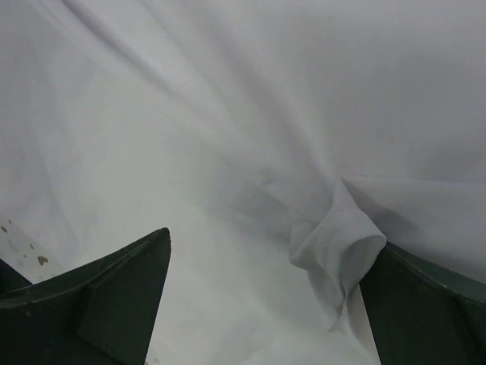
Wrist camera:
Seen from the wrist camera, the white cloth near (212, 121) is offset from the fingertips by 0.026 m to the left.
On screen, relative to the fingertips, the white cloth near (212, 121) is higher.
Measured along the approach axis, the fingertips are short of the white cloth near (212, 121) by 0.056 m.
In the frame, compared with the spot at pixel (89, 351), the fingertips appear higher.
